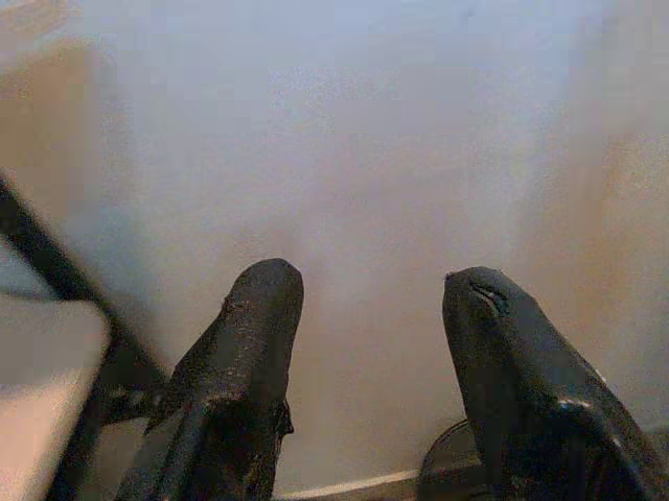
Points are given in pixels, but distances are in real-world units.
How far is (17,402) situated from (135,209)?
139mm

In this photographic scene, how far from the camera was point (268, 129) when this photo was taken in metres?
0.28

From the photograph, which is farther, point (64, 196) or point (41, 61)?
point (64, 196)

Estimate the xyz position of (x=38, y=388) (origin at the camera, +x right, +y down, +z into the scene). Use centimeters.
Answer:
(-18.0, 8.3, 25.2)

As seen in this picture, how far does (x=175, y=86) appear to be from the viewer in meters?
0.26

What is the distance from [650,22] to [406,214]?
0.651 feet

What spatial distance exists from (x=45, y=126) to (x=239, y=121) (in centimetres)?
11.8

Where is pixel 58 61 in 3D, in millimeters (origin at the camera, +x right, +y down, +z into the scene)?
(-158, -107, 237)

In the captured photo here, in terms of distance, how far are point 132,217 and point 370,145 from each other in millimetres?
182

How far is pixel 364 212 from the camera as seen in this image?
339mm

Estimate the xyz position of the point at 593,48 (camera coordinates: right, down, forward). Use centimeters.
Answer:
(16.5, -13.1, 27.4)

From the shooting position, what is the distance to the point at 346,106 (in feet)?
0.92

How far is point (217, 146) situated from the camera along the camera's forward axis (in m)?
0.29

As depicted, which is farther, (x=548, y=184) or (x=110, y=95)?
(x=548, y=184)

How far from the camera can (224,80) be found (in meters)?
0.26

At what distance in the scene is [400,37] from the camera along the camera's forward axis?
256mm

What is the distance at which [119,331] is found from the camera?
1.172 ft

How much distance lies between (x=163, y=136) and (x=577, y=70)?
278 mm

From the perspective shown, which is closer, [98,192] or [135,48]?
[135,48]

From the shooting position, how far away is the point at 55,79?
0.24m

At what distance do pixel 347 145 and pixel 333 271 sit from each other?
0.12 meters
